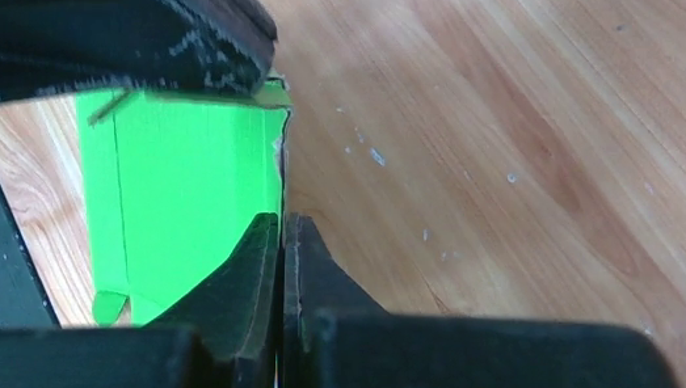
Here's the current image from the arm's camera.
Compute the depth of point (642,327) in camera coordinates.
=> 0.210 m
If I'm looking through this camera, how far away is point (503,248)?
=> 0.225 m
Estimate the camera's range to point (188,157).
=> 0.245 m
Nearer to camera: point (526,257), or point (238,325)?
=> point (238,325)
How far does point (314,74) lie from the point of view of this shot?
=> 0.251 m
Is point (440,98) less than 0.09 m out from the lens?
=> no
